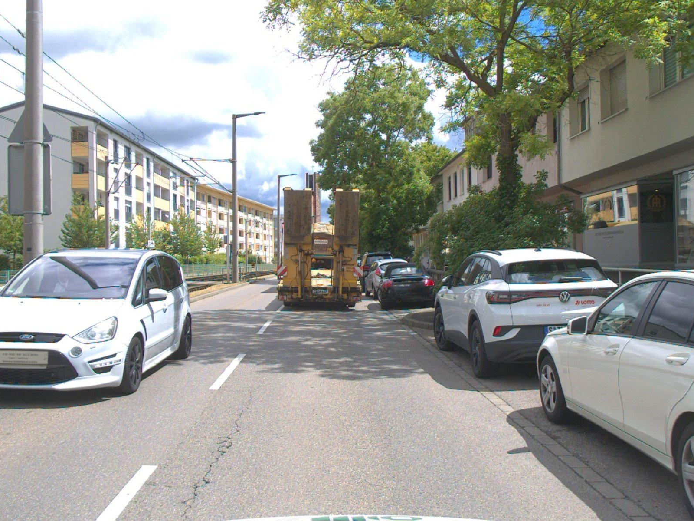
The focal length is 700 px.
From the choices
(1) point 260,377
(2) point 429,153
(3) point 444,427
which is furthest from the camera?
(2) point 429,153

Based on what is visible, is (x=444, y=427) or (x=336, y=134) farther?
(x=336, y=134)

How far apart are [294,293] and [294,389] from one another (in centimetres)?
1239

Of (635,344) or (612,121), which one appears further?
(612,121)

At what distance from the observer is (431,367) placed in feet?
32.9

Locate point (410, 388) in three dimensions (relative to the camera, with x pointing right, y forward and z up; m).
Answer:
(0.77, 8.46, -1.47)

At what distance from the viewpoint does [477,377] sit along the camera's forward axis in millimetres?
9288

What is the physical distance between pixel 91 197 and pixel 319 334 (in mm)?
54302

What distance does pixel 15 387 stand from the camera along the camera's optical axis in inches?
276

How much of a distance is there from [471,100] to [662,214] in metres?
7.28

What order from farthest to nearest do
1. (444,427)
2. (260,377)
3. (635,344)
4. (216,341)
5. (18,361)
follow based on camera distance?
(216,341) → (260,377) → (18,361) → (444,427) → (635,344)

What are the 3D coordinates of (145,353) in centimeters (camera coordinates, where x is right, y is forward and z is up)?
(-239, 826, -105)

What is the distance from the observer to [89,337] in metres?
7.32

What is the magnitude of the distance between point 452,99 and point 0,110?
55.4 meters

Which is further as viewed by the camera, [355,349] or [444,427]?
[355,349]

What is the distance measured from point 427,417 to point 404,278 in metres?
14.6

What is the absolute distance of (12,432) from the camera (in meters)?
6.16

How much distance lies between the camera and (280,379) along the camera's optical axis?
351 inches

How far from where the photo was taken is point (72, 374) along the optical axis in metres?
7.11

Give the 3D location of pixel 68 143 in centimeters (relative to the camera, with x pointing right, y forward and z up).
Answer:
(-2546, 6337, 1013)

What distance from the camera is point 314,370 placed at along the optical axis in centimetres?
970

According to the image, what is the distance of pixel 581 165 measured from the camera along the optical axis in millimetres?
20661

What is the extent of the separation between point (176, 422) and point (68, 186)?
62.0 meters
